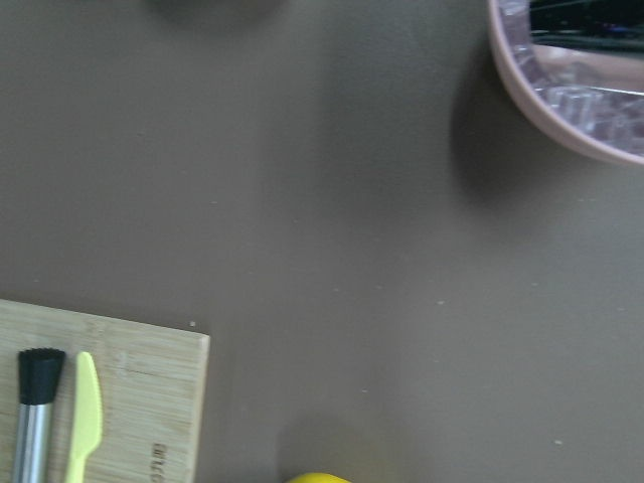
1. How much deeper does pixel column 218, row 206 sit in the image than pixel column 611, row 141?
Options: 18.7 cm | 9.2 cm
9.2 cm
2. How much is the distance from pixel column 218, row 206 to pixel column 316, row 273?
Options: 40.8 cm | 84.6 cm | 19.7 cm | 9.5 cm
9.5 cm
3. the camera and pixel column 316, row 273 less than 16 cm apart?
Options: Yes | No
No
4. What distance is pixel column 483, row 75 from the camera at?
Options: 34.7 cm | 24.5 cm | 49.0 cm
34.7 cm
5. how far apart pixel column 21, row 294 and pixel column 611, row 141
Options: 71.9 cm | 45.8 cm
45.8 cm
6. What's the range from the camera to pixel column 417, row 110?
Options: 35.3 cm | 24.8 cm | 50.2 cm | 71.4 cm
35.3 cm
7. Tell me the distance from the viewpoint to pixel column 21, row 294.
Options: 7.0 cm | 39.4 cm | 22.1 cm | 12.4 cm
39.4 cm
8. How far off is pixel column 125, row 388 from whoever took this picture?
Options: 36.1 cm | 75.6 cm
36.1 cm
